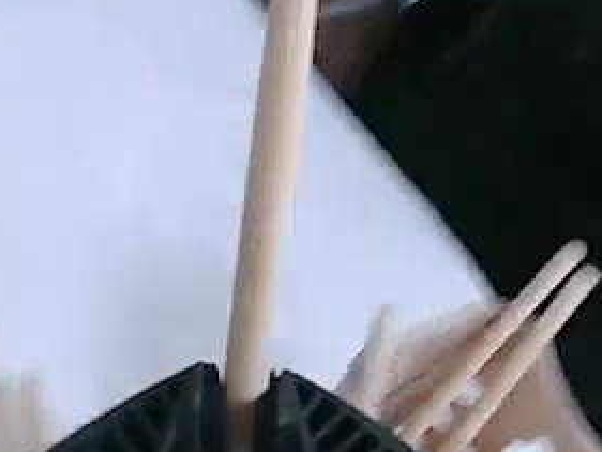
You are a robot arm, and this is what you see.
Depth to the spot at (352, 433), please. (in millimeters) The camera is 117 millimeters from the spot at (352, 433).
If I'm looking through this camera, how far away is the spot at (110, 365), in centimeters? 38.1 centimeters.
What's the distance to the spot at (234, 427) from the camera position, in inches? Around 5.3 inches.
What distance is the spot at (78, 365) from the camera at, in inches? 14.7 inches.
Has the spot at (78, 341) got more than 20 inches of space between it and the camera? No.
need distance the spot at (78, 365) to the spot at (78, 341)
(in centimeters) About 1.0 centimeters.
